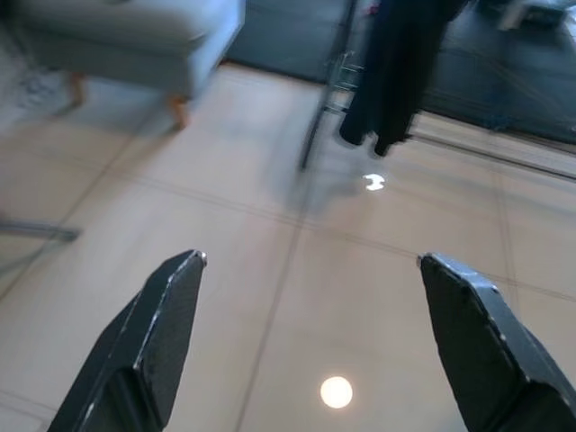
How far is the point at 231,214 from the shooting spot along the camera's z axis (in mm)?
963

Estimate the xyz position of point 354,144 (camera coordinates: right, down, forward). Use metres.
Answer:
(0.165, -0.175, 0.925)

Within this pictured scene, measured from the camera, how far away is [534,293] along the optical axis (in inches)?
33.34

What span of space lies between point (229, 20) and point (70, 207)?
66.7 centimetres

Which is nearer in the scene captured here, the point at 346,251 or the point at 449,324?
the point at 449,324

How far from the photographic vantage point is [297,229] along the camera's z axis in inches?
36.68

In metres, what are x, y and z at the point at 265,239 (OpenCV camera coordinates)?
(-0.057, 0.066, 0.924)

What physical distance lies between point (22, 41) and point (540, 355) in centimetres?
116.8

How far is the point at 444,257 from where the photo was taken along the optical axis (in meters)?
0.103

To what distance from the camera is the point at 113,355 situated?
0.223 feet

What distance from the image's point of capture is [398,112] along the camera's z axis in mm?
879

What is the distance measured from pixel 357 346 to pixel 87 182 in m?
0.815

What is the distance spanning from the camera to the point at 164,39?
2.723ft

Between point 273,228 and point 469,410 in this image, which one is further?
point 273,228

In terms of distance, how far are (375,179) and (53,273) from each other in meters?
0.841

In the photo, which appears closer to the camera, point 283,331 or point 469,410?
point 469,410

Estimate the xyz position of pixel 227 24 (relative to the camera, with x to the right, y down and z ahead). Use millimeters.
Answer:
(-172, -531, 1025)

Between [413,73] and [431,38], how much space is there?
0.077m

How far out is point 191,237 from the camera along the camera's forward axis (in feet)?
3.020

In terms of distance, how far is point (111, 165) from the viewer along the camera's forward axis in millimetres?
1034

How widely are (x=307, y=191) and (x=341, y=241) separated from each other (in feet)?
0.588
